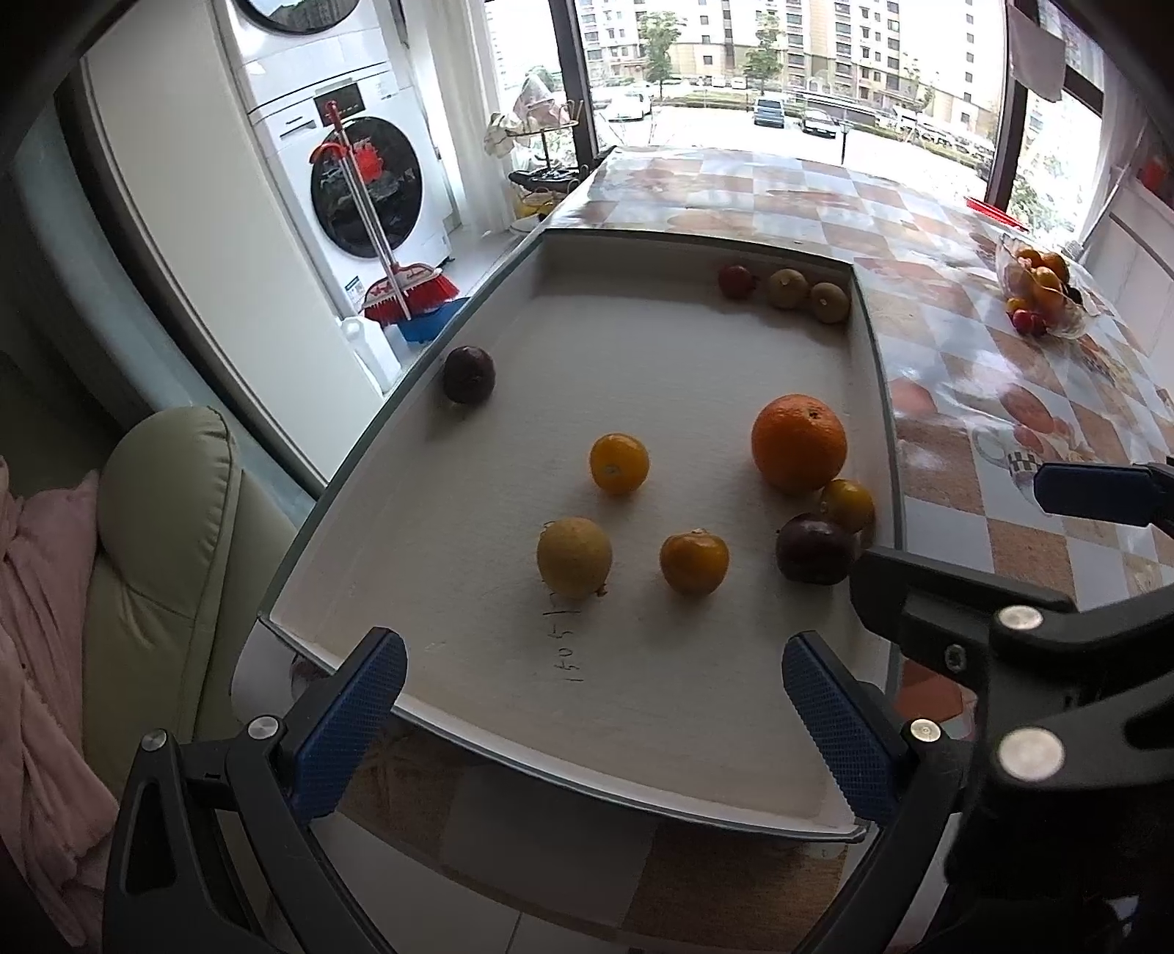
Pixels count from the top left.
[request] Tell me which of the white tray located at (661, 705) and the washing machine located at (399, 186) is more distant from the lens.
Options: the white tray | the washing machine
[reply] the washing machine
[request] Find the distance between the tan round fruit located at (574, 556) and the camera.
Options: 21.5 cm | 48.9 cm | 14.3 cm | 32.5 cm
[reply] 14.3 cm
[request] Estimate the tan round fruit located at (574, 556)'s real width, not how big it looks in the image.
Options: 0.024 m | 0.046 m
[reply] 0.024 m
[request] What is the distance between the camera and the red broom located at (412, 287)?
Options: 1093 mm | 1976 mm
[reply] 1093 mm
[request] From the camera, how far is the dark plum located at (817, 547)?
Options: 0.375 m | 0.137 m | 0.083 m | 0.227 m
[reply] 0.137 m
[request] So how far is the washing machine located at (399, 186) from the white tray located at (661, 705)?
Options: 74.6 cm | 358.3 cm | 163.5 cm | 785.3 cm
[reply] 163.5 cm
